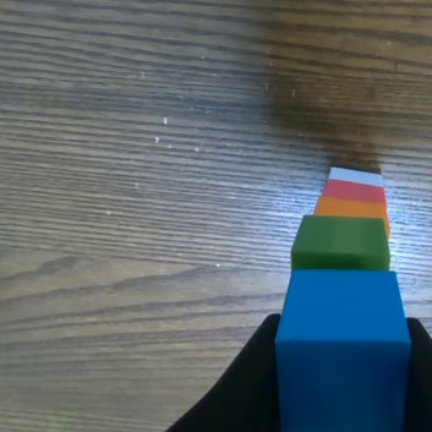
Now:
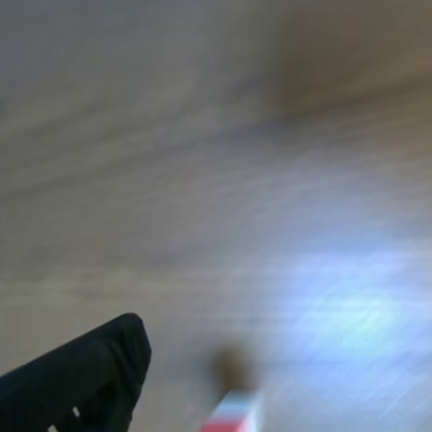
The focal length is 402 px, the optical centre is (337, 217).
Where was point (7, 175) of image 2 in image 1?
out of view
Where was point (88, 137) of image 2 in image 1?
out of view
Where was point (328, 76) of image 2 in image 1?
out of view
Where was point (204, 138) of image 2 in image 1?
out of view
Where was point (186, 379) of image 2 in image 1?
[293, 124]
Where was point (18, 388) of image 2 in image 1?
on the gripper
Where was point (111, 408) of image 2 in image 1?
on the gripper
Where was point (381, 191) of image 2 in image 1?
out of view
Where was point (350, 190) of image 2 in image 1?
out of view
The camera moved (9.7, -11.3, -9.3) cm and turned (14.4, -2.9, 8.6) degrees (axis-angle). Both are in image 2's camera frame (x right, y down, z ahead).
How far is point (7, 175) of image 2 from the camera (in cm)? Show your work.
In image 1: out of view, so can't triangulate
Depth ≈ 28.8 cm
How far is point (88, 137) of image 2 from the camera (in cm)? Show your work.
In image 1: out of view, so can't triangulate
Depth ≈ 28.1 cm
